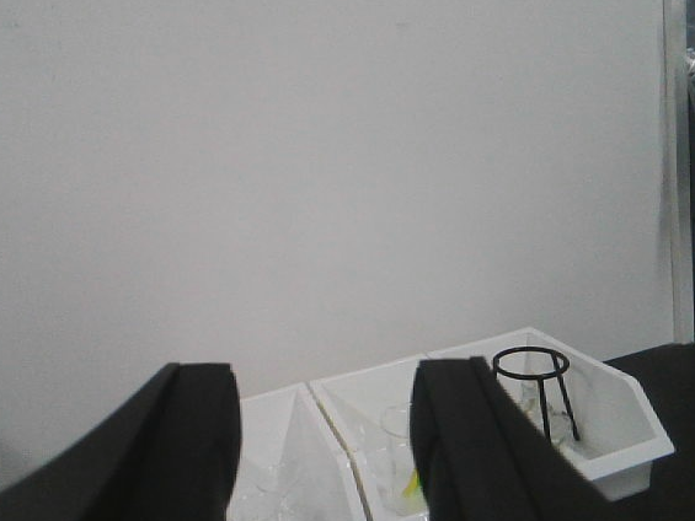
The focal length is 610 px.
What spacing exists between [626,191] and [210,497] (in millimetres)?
928

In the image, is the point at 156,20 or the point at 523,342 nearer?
the point at 156,20

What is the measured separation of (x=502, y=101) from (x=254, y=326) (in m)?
0.441

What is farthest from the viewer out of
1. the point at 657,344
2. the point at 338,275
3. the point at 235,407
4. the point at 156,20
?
the point at 657,344

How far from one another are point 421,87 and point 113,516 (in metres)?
0.754

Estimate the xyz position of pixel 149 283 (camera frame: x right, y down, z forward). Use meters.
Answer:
(-0.239, 0.028, 0.725)

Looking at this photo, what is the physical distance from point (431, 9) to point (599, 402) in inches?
19.83

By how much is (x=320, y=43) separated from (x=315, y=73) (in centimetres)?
3.5

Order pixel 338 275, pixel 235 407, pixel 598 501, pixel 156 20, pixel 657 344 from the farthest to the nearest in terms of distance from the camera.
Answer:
1. pixel 657 344
2. pixel 338 275
3. pixel 156 20
4. pixel 235 407
5. pixel 598 501

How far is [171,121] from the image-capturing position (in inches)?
27.32

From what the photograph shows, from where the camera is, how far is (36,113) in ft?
2.138

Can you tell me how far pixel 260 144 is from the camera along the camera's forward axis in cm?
72.9

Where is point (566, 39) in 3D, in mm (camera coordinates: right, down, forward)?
(291, -294, 821)

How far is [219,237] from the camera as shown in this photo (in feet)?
2.424

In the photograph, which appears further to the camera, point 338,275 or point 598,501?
point 338,275

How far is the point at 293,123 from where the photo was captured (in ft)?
2.416

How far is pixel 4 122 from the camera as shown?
64.4 centimetres

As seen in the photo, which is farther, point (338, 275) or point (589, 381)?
point (338, 275)

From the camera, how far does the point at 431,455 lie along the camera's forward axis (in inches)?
4.00

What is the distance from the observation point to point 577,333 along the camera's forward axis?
93.1cm

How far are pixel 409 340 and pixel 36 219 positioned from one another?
1.620ft

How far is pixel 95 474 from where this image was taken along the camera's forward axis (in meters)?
0.078

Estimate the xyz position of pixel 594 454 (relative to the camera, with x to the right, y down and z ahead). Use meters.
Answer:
(0.274, 0.215, 0.698)
